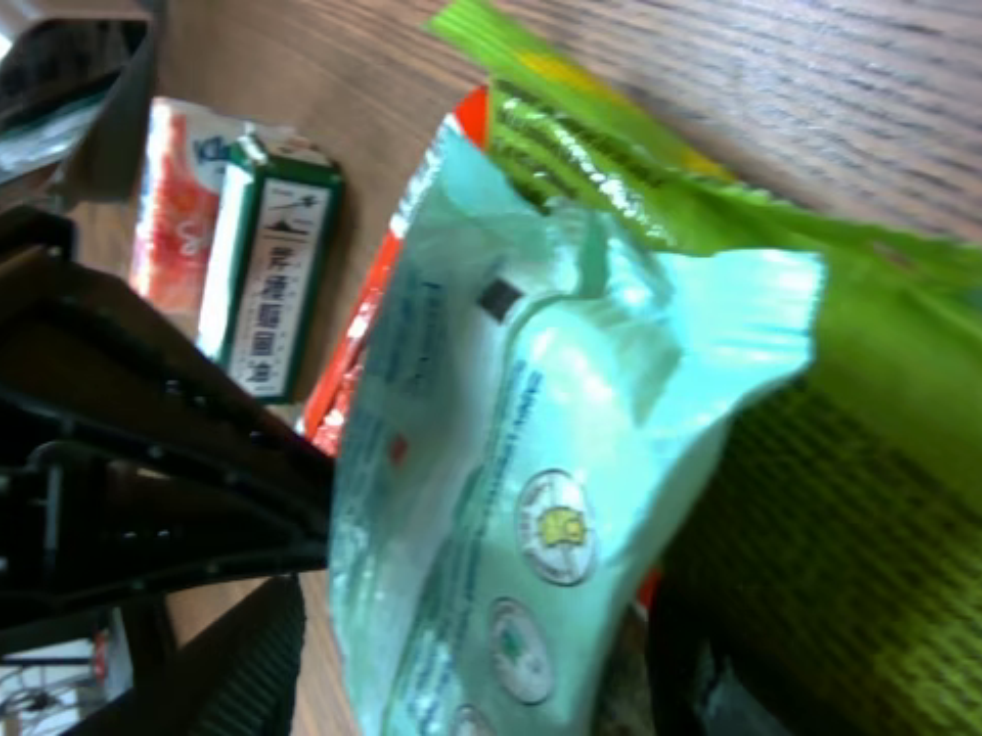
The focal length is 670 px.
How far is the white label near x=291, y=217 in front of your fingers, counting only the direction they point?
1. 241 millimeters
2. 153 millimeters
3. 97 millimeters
2.
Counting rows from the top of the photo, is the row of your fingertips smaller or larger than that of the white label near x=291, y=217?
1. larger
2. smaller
1.
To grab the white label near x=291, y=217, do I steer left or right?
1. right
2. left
2.
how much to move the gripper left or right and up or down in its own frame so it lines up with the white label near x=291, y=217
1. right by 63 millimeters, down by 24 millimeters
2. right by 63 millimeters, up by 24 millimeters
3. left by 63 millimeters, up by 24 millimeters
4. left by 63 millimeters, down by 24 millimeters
3.
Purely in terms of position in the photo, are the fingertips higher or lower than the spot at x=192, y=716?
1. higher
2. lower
1.
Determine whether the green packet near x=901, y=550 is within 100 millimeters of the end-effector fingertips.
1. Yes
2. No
1.
